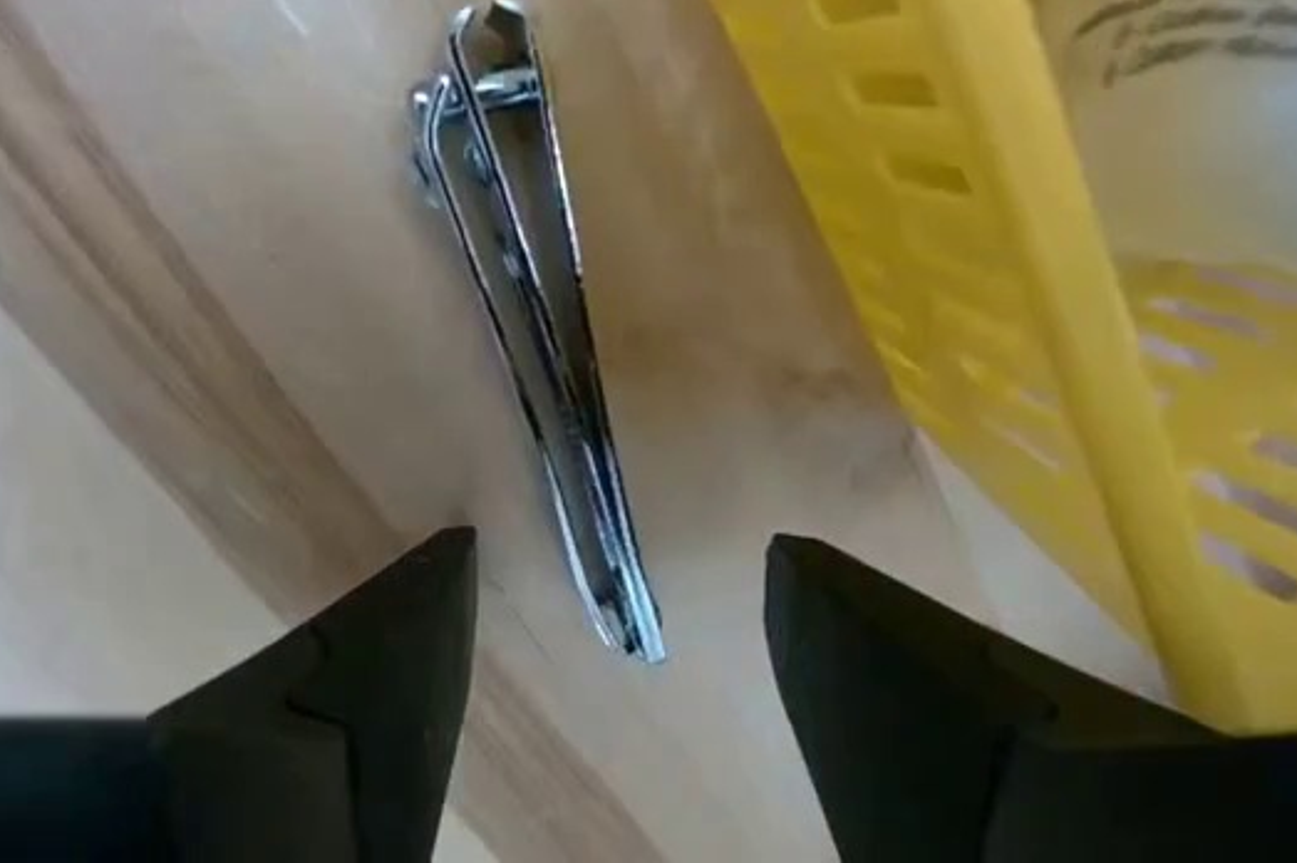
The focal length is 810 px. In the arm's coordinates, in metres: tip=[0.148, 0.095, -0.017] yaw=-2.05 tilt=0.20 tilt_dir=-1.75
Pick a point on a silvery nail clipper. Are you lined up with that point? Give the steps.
Silvery nail clipper: pixel (536, 318)
Where the gripper would land: (621, 555)
Offset right in the image ≈ -0.012 m
Offset up in the image ≈ 0.033 m
Image right, in the arm's axes = (cos(yaw), sin(yaw)) = (cos(-2.05), sin(-2.05)) = (-0.461, -0.887)
Image up, in the arm's axes = (-sin(yaw), cos(yaw)) = (0.887, -0.461)
Move = offset right · image right + offset up · image up = -0.012 · (-0.461, -0.887) + 0.033 · (0.887, -0.461) = (0.035, -0.005) m
New position = tip + move = (0.148, 0.095) + (0.035, -0.005) = (0.183, 0.090) m
Length of the move = √(0.035² + (-0.005)²) = 0.035 m
Lined up (within 0.02 m)? 0.035 ≥ 0.02, so no
